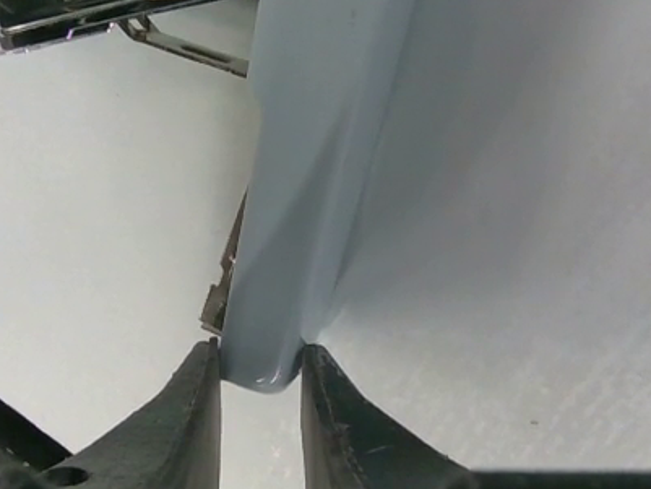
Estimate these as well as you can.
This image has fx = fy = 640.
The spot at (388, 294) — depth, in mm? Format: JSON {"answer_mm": 149}
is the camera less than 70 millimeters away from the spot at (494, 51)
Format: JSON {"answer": false}
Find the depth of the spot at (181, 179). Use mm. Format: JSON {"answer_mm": 160}
